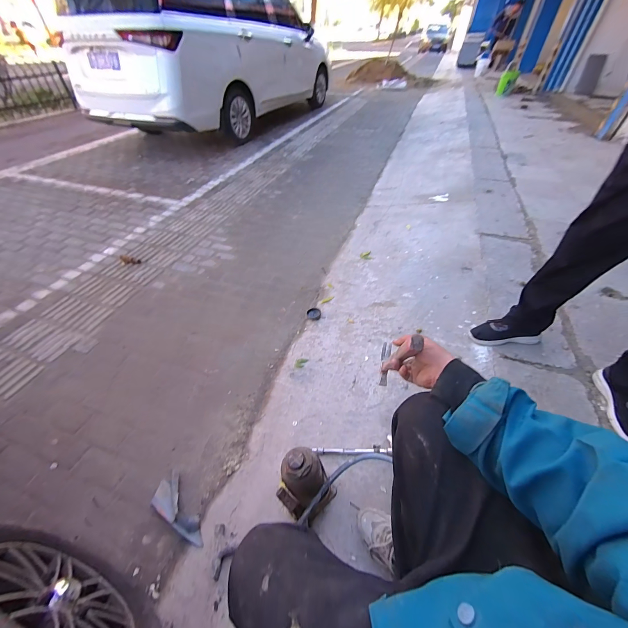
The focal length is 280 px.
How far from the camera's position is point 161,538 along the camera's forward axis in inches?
33.99

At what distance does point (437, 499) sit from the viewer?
1.392 ft

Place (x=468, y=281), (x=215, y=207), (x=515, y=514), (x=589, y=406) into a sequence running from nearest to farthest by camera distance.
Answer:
(x=515, y=514), (x=589, y=406), (x=468, y=281), (x=215, y=207)

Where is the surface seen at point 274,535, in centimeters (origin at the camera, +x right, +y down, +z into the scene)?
(-7.7, 43.4, 54.3)

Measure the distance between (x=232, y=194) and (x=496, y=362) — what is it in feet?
7.89

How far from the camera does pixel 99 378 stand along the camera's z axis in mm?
1246

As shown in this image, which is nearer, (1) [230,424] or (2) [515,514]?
(2) [515,514]

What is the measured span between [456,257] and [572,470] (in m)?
1.50

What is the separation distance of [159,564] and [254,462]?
0.37m

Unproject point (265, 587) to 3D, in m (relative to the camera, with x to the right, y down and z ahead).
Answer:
(-0.082, 0.462, 0.468)

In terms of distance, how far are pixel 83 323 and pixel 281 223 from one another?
4.755 feet

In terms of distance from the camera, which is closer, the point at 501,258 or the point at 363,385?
the point at 363,385

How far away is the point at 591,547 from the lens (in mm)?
261

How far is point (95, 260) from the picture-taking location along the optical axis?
1.80m

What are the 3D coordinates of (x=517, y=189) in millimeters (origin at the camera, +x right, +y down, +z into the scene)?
(1550, -947, 2108)

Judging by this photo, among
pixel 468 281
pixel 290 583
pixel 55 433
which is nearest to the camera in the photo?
pixel 290 583

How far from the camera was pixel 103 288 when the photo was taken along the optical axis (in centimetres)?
162.8

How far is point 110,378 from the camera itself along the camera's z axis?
1248 mm

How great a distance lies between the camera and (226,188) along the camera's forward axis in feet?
8.38

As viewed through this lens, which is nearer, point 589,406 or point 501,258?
point 589,406

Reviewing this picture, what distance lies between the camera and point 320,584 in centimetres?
45.0

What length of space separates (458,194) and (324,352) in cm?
174.7

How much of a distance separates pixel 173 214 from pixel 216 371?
62.93 inches
